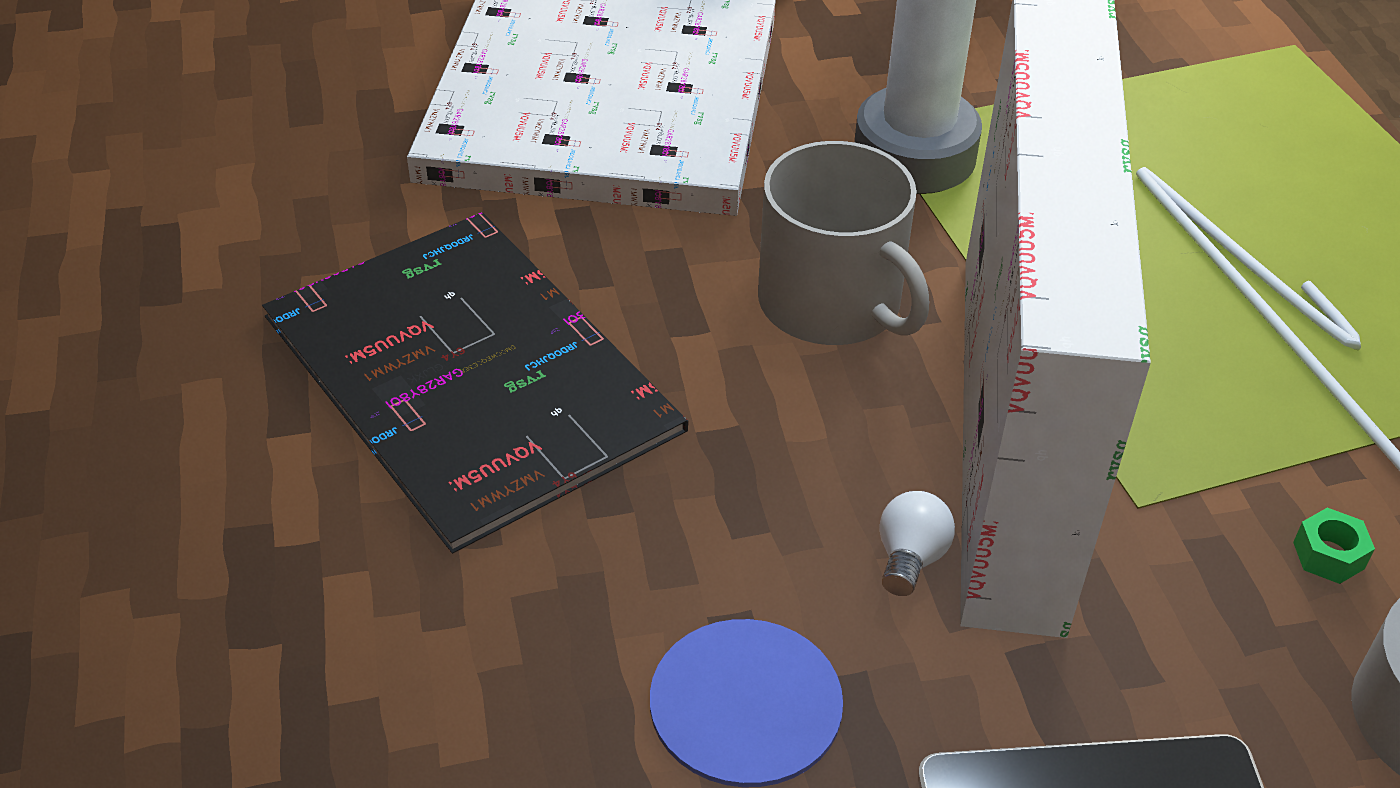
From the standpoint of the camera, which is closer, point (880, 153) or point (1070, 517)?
point (1070, 517)

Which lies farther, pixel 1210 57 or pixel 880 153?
pixel 1210 57

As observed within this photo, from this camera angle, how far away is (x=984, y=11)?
1.198 m

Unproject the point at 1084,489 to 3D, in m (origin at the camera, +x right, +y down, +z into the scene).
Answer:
(0.171, 0.043, 0.723)

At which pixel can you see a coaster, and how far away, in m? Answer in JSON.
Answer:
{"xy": [746, 703], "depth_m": 0.768}

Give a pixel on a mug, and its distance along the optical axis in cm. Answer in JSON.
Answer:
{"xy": [839, 267], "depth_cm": 90.3}

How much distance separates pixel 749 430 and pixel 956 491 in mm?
118

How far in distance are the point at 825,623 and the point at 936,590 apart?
6.1 cm

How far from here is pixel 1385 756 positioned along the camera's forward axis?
754 millimetres

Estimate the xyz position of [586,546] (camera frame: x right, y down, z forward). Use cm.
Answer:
(-5.9, 7.9, 83.8)

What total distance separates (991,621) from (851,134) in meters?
0.410

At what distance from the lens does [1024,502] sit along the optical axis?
2.407ft

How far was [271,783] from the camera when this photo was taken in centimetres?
73.8

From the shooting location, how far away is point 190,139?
1.073m

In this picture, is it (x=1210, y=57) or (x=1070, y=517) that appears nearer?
(x=1070, y=517)

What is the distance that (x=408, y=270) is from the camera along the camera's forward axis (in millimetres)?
971

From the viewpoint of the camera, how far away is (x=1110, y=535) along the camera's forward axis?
84.9 cm

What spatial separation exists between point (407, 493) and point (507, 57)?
0.376m

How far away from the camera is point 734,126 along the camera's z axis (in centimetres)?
105.6
